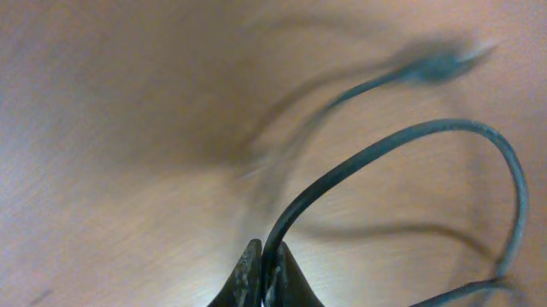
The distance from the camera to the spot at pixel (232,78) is 0.130 metres.
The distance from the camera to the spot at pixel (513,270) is 0.159 metres.
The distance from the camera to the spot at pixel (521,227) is 0.159 metres.
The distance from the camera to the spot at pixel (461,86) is 0.149 metres.
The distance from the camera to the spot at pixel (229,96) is 0.130 metres.
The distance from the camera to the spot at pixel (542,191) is 0.160 metres.
